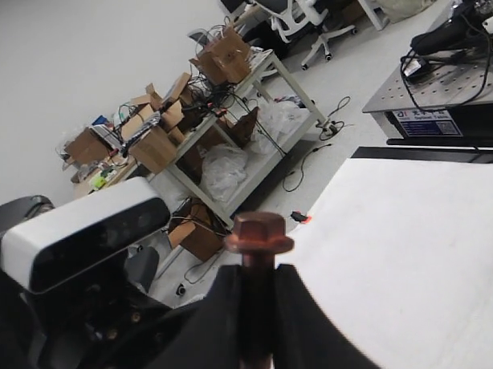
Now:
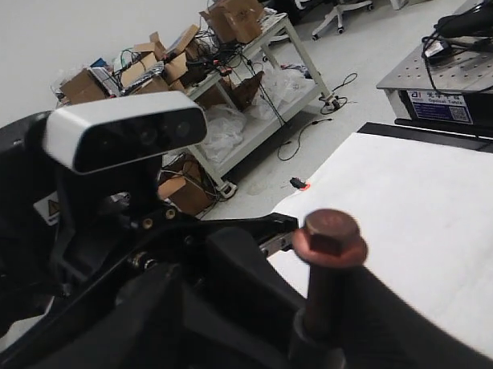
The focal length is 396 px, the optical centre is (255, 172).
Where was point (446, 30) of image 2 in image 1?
[420, 48]
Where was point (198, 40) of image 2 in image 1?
[191, 86]
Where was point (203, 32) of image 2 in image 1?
[195, 78]
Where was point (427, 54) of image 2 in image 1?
[406, 73]
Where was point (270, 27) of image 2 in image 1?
[259, 64]
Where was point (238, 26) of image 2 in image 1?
[227, 67]
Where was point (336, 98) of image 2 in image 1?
[333, 123]
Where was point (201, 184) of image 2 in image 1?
[210, 226]
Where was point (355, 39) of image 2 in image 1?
[343, 64]
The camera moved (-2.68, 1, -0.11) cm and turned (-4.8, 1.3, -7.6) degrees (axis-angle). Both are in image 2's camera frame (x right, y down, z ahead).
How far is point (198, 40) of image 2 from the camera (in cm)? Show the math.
In image 1: (191, 86)
Lens distortion: small
Corrected for the turn = (191, 86) rotated by (4.8, -1.3, 7.6) degrees = (195, 42)
Parallax in x = 195 - 198 = -3 px, too small to triangulate
Depth by eye ≈ 251.3 cm
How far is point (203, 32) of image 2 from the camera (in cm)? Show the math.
In image 1: (195, 78)
Lens distortion: small
Corrected for the turn = (195, 78) rotated by (4.8, -1.3, 7.6) degrees = (200, 34)
Parallax in x = 200 - 203 = -3 px, too small to triangulate
Depth by eye ≈ 258.4 cm
